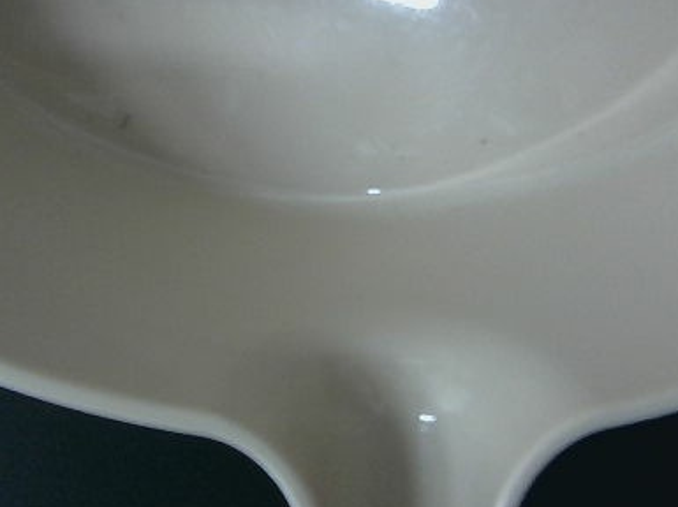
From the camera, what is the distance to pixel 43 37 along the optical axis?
160mm

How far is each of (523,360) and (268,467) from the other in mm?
45

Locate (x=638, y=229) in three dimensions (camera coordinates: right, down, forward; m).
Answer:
(0.054, -0.004, 0.150)

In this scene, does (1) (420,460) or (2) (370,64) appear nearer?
(1) (420,460)

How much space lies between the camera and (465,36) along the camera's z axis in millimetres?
163

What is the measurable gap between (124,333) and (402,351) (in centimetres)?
4.6

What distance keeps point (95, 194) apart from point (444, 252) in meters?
0.067

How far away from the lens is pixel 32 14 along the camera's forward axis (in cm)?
15.9

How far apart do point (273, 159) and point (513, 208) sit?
0.049 meters

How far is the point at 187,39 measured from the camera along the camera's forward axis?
16.1 centimetres

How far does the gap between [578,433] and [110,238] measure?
0.284ft

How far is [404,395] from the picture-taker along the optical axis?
13.6 cm

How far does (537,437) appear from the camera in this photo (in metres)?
0.123

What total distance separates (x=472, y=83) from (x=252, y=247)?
5.5 centimetres

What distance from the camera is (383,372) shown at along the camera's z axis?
13.7 cm

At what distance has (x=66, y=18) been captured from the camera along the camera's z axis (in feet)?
0.523

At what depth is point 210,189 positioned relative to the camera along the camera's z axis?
0.166 metres

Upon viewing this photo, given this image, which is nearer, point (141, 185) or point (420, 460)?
point (420, 460)

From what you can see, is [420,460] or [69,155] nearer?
[420,460]

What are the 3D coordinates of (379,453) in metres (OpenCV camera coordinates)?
(0.006, 0.032, 0.132)

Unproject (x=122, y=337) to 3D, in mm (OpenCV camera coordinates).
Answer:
(-35, 13, 131)
